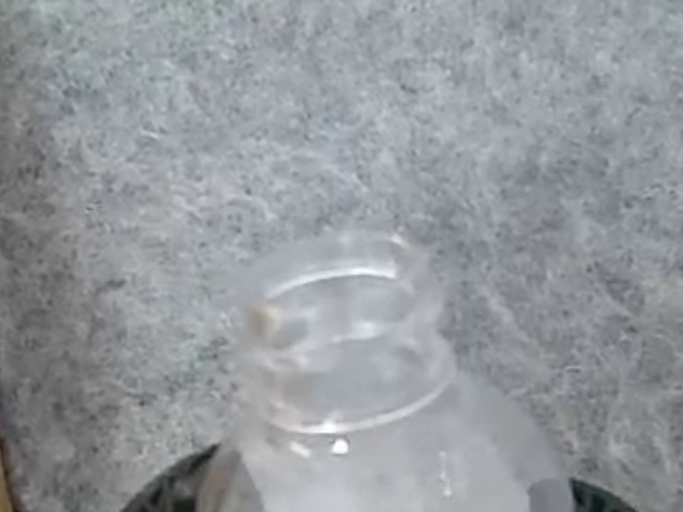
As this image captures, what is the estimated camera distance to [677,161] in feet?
0.64

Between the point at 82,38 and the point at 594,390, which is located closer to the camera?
the point at 594,390

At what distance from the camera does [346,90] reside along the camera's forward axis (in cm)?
22.1

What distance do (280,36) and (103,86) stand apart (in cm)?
4.5

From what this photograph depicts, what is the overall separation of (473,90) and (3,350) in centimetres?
12.2

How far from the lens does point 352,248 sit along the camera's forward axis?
206 mm

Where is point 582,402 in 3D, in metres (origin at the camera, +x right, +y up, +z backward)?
(0.049, -0.030, -0.185)

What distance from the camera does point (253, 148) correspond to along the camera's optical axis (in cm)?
22.2

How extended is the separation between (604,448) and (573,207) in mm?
52

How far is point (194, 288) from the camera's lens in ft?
0.71

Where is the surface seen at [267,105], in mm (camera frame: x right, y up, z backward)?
(-17, 35, -225)

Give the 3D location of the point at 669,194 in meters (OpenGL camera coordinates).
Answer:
(0.069, 0.013, -0.193)

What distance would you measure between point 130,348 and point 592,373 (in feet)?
0.34

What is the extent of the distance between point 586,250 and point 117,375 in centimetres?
10.6

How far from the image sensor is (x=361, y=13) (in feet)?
0.74

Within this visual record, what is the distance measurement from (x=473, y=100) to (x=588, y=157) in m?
0.03

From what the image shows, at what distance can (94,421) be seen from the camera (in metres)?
0.21

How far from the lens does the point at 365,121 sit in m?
0.22

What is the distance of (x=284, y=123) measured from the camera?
22.2 cm
